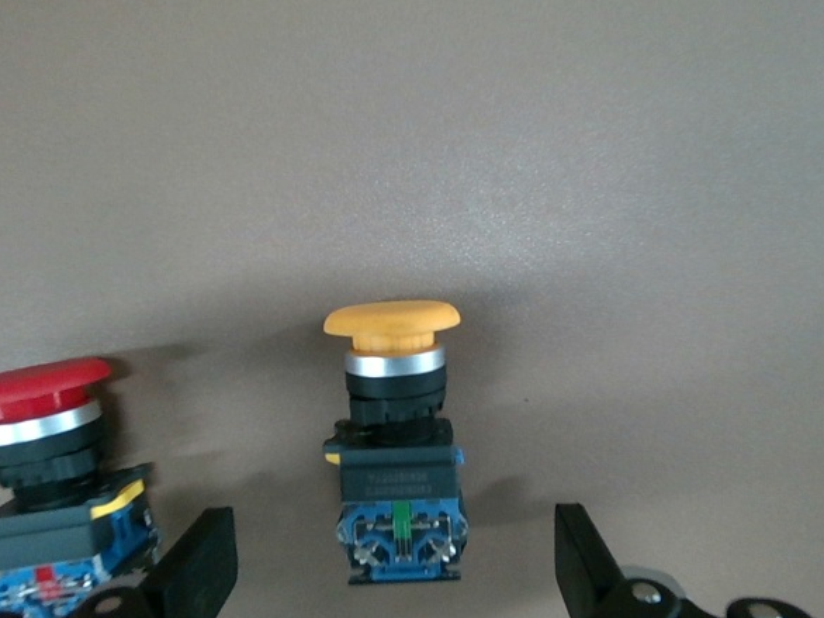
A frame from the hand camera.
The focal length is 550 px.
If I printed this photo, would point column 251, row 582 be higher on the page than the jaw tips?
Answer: no
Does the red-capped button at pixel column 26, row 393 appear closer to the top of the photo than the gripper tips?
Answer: yes
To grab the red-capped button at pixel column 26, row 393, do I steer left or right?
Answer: left
